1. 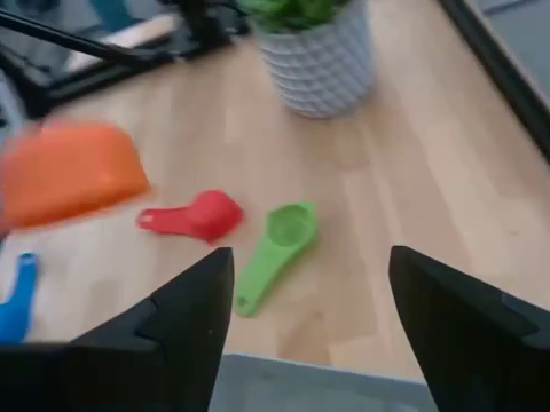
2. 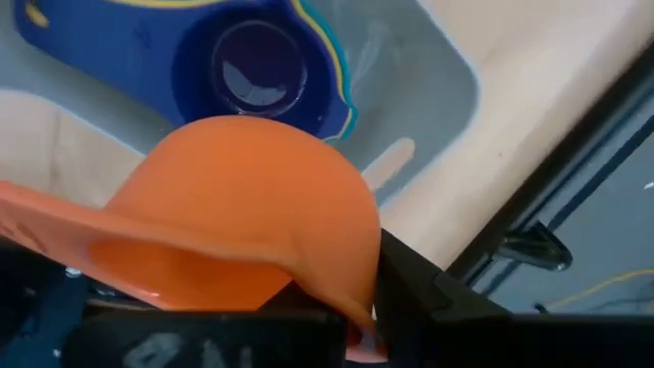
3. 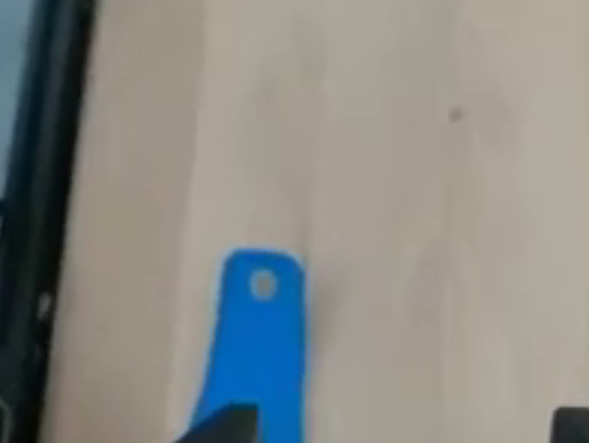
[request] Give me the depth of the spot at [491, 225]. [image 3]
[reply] 315 mm
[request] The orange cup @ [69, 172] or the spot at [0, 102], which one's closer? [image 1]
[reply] the orange cup @ [69, 172]
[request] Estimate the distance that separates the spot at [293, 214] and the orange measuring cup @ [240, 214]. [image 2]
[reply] 11 mm
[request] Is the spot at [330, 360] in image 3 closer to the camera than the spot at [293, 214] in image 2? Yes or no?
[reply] no
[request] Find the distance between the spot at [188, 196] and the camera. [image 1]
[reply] 489 mm
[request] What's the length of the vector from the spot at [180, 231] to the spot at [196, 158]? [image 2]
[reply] 18 mm
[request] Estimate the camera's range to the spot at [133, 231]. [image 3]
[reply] 358 mm
